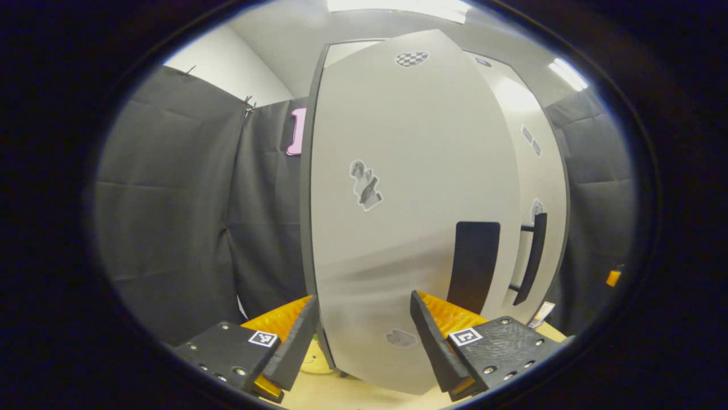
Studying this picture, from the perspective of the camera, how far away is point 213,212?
0.67 meters

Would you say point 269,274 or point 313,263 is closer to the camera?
point 313,263

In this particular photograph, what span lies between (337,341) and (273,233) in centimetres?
68.7

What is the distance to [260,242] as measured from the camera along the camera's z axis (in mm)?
794

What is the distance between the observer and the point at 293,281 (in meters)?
0.81

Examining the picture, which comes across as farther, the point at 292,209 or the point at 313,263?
the point at 292,209

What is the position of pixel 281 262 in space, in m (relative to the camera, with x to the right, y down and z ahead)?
(-0.414, 0.319, 0.802)

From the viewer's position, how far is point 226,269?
67.5 centimetres

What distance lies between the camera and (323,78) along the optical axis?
27.7 cm

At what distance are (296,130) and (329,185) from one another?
79.4cm

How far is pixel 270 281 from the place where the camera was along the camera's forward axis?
31.04 inches

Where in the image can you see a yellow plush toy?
[310,359]

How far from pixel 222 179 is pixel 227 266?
0.52 meters

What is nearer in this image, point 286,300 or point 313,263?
point 313,263

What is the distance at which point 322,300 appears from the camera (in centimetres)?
27.0

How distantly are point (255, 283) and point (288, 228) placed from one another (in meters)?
0.41

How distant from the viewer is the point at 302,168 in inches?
11.07

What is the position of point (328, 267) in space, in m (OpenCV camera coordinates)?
(-0.055, 0.108, 0.260)
